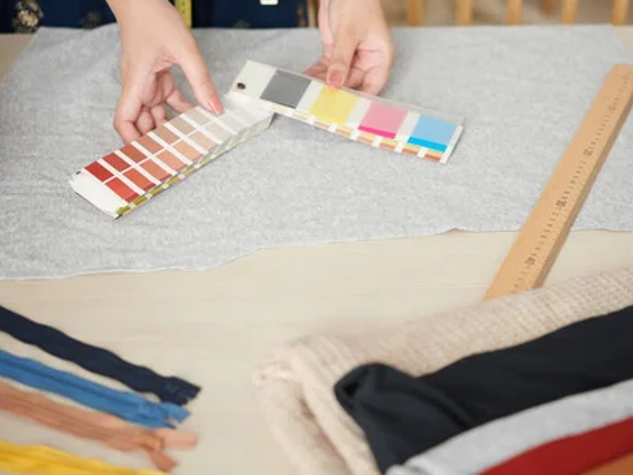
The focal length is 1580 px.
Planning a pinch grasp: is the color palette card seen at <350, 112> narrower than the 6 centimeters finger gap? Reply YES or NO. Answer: YES
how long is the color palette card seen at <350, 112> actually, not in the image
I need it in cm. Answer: Based on the photo, the length of the color palette card seen at <350, 112> is estimated at 21.9 centimeters.
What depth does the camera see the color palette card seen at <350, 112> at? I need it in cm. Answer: The z-distance from the camera to the color palette card seen at <350, 112> is 151.8 centimeters.
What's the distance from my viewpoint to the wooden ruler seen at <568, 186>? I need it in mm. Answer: The wooden ruler seen at <568, 186> has a depth from the camera of 1459 millimeters.
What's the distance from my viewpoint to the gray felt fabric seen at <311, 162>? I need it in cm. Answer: Measured from the camera, the gray felt fabric seen at <311, 162> is 148.5 centimeters away.
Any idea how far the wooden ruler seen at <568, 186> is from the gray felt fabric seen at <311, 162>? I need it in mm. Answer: Measured in 3D, the distance from the wooden ruler seen at <568, 186> to the gray felt fabric seen at <311, 162> is 241 millimeters.
